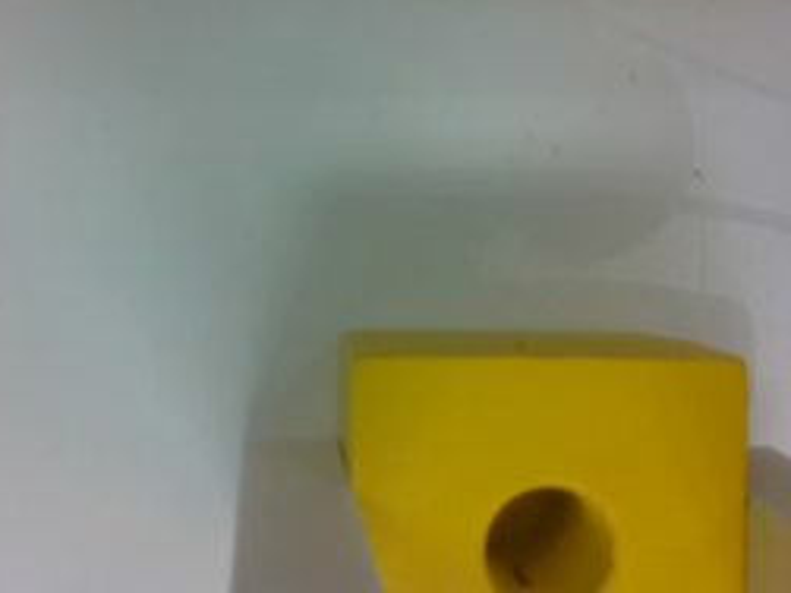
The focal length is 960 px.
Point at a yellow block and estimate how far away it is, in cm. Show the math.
Location: (518, 462)
Endpoints: (348, 462), (745, 462)
Apparent size = 745 - 348 = 397 px
True size ≈ 5.0 cm
Distance = focal length · true size / apparent size = 960 · 5.0 / 397 = 12.1 cm
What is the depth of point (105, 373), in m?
0.152
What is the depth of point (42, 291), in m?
0.152
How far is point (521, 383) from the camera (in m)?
0.124
